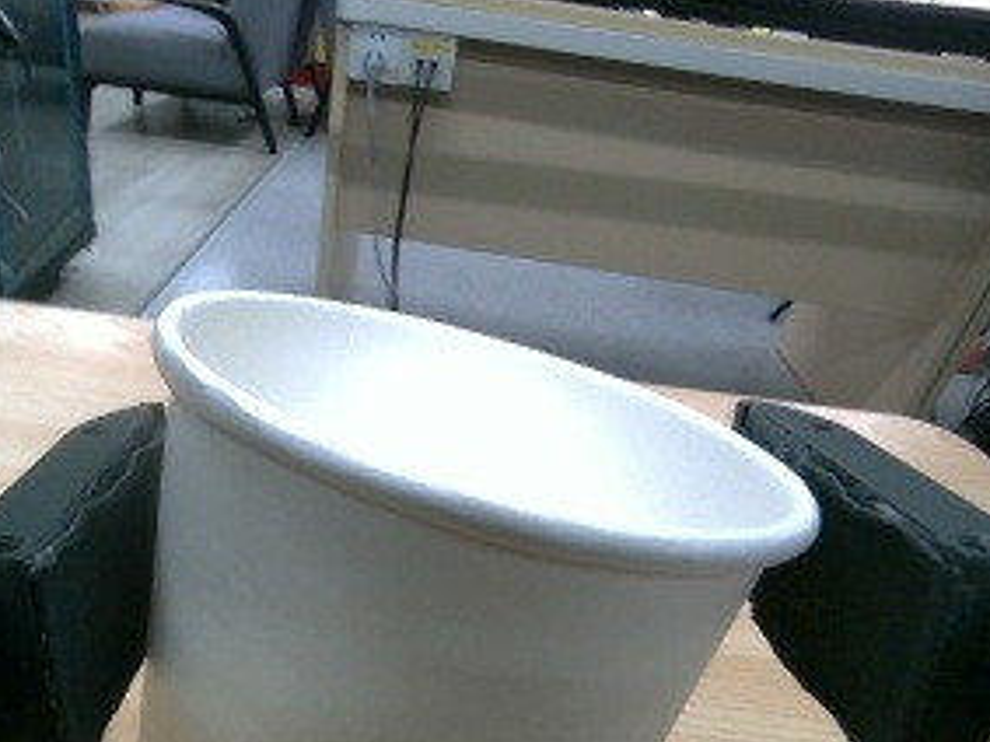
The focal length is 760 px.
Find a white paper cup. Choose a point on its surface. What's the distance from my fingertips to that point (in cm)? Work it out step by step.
Where the fingertips would meet: at (446, 453), depth ≈ 11.2 cm
White paper cup: at (474, 537), depth ≈ 5.3 cm
Ahead = object depth − fingertip depth = 5.3 − 11.2 = -5.9 cm
Right of the fingertips ≈ -0.3 cm
Down from the fingertips ≈ 0.2 cm
Total distance = √(ahead² + right² + down²) = √((-5.9)² + (-0.3)² + 0.2²) = 5.9 cm
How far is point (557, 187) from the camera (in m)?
1.31
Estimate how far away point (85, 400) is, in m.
0.26
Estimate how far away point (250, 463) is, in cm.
5.8
